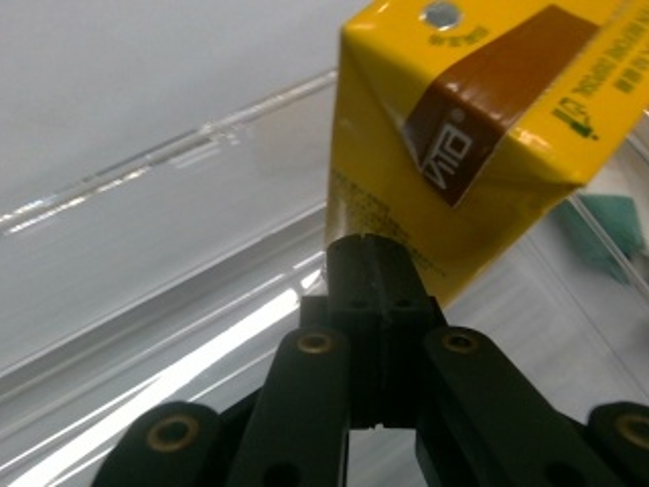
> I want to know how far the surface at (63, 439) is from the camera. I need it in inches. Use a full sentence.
In this image, the depth of the surface at (63, 439) is roughly 5.7 in.
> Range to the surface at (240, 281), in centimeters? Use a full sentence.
Measured from the camera, the surface at (240, 281) is 16.7 cm away.
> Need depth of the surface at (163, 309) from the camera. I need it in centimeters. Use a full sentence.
The z-distance from the camera to the surface at (163, 309) is 16.0 cm.
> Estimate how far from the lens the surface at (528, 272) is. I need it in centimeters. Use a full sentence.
In this image, the depth of the surface at (528, 272) is roughly 17.8 cm.
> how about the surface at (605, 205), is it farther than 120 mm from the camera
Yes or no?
yes
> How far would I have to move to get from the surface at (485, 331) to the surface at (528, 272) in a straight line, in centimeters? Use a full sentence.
distance from the surface at (485, 331) to the surface at (528, 272) is roughly 3.1 cm
